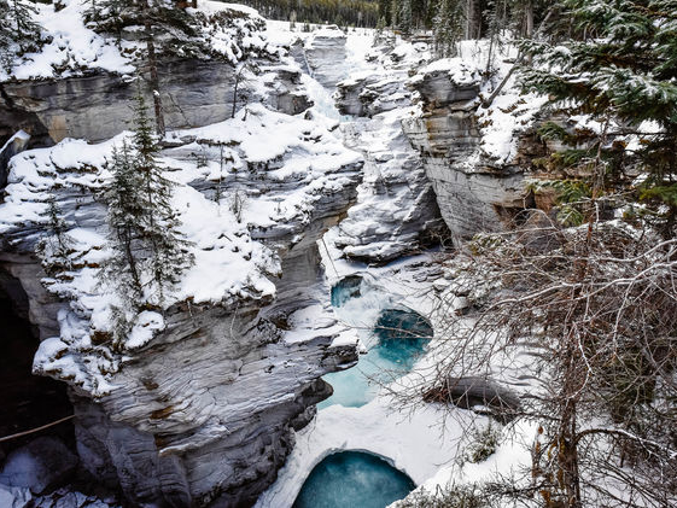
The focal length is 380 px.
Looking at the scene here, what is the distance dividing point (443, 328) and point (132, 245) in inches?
356

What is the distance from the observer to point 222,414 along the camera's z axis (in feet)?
34.9

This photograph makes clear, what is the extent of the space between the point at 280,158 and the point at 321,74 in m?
35.4

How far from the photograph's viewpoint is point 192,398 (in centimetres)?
984

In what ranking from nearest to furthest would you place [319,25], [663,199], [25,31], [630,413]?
[630,413], [663,199], [25,31], [319,25]

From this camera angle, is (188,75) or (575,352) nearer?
(575,352)

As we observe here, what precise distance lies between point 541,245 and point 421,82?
18757mm

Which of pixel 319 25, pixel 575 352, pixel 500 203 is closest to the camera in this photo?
pixel 575 352

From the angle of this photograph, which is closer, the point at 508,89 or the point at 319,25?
the point at 508,89

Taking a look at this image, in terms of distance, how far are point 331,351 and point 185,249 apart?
5.49m

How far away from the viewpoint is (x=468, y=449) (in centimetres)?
899

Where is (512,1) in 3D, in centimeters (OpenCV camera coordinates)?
(1343, -1946, 2868)

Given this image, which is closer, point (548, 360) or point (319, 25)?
point (548, 360)

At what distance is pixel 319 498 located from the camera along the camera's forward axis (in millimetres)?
12131

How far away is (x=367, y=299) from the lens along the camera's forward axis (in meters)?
23.3

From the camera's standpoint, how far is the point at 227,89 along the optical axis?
13.6 metres

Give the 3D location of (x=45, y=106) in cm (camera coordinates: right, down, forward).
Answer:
(-865, -435, 1137)

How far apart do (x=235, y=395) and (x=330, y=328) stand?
3.44m

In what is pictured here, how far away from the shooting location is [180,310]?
9229mm

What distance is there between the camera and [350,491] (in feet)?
40.1

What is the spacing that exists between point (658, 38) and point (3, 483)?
64.2 feet

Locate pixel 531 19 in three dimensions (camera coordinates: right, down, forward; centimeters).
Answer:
(1441, -1744, 2765)

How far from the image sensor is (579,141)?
731 centimetres
